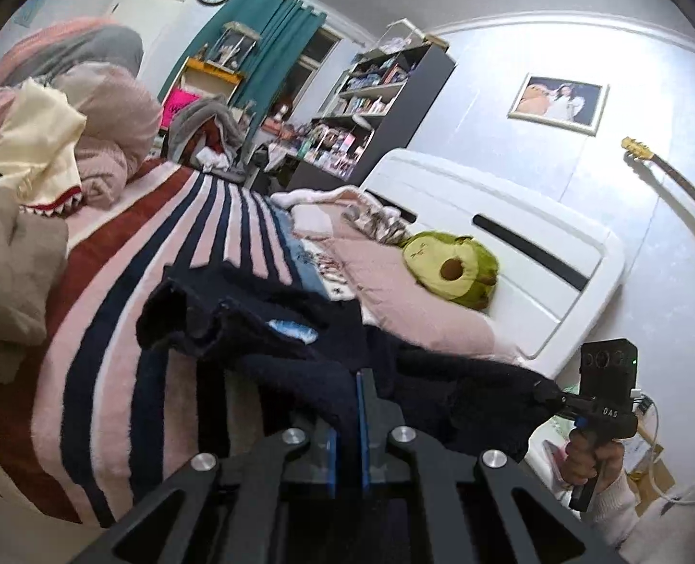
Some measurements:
[INFO] pixel <274, 100> depth (from camera) (cm): 264.0
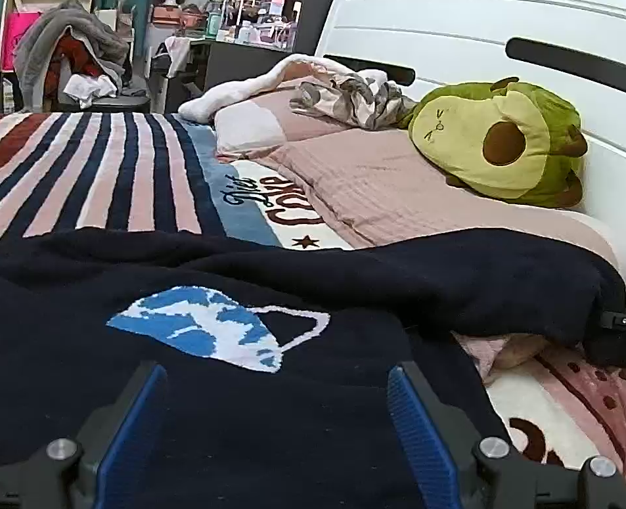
[INFO] pixel <613, 128> depth (from camera) (cm): 56.4
